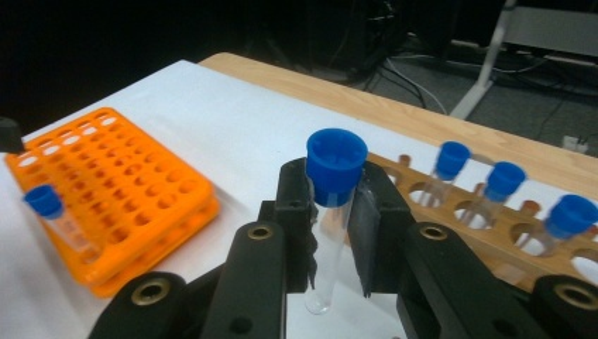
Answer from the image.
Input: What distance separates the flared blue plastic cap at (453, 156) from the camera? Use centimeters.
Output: About 16.9 centimeters.
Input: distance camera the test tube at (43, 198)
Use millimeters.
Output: About 189 millimeters.
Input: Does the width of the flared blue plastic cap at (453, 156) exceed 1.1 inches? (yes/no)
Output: No.
